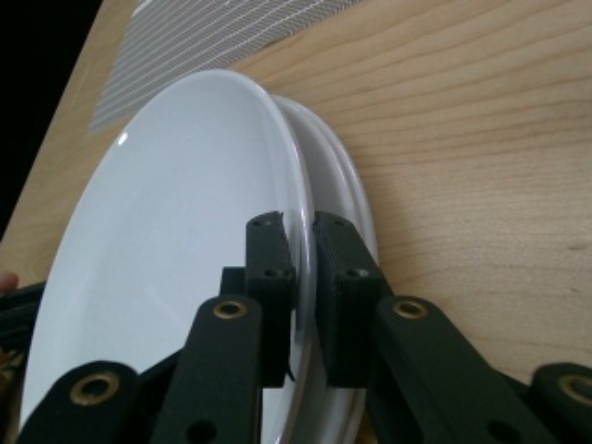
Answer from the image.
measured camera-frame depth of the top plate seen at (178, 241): 0.192 m
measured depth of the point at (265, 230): 0.091 m
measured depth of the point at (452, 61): 0.139 m
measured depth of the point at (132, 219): 0.215 m
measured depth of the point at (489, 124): 0.123 m
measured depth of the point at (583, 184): 0.102 m
